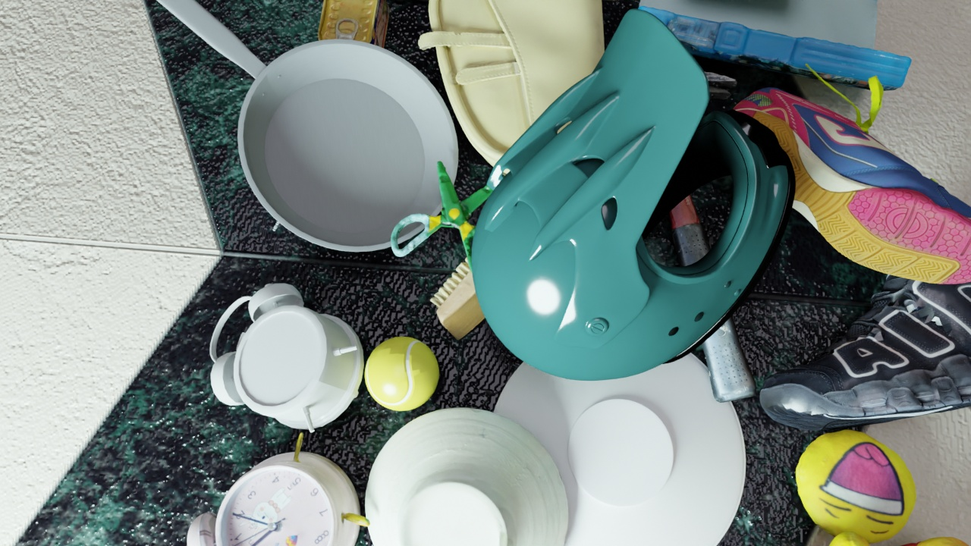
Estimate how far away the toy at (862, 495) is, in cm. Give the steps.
Edges: (796, 486), (915, 486)
True size ≈ 10.1 cm
Size in pixels = 915 - 796 = 119 px
Focal length ≈ 700 px
Depth = focal length * true size / size in pixels = 700 * 10.1 / 119 = 59.4 cm
